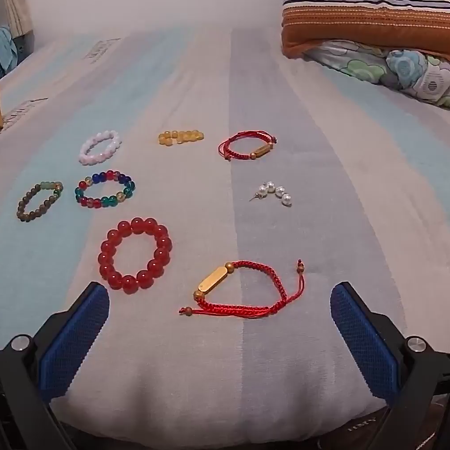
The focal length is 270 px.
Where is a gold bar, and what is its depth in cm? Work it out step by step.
Position in the image: (219, 272)
Endpoints: (200, 290), (225, 268)
Size in pixels = sqrt((225 - 200)^2 + (290 - 268)^2) = 33 px
Real size ≈ 2.7 cm
Depth = focal length * real size / size in pixels = 270 * 2.7 / 33 = 22.1 cm
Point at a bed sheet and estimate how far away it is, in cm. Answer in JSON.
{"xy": [446, 224], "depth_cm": 25.7}
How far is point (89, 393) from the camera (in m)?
0.146
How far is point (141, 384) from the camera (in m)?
0.155
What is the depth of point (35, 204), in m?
0.273
